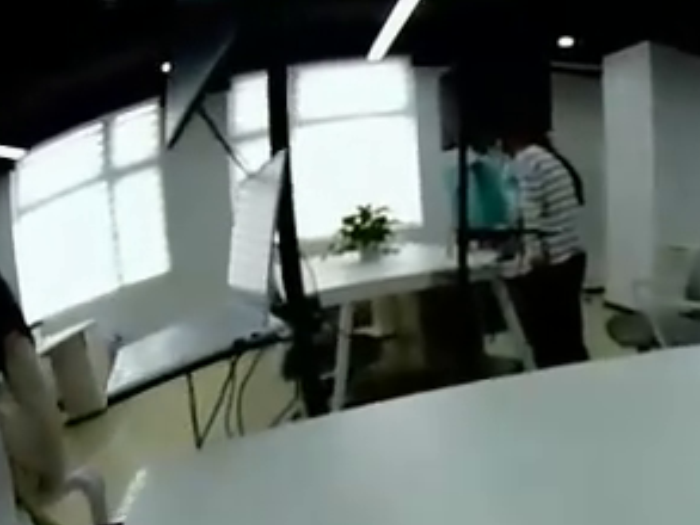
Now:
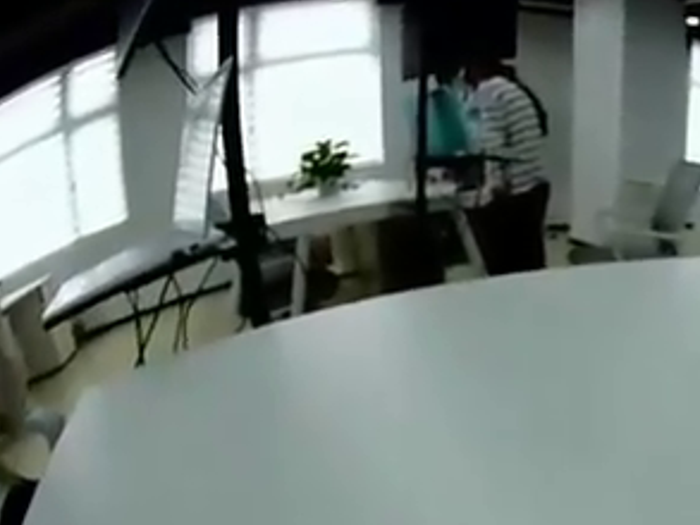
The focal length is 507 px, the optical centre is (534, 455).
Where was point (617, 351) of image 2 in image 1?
[656, 456]
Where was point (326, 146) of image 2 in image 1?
[366, 211]
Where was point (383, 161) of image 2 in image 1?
[422, 224]
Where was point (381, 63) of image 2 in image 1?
[417, 124]
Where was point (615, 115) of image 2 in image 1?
[646, 178]
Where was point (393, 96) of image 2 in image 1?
[431, 161]
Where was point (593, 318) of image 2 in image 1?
[633, 418]
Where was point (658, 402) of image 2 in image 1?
[693, 510]
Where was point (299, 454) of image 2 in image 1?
out of view
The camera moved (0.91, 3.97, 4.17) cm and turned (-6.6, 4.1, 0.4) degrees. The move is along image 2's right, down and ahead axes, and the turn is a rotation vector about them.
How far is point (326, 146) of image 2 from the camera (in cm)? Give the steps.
Same point in image 1: (366, 211)
Lens distortion: too large to triangulate
Estimated depth ~ 237.1 cm
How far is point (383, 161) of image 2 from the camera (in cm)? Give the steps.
Same point in image 1: (422, 224)
Lens distortion: too large to triangulate
Estimated depth ~ 363.8 cm
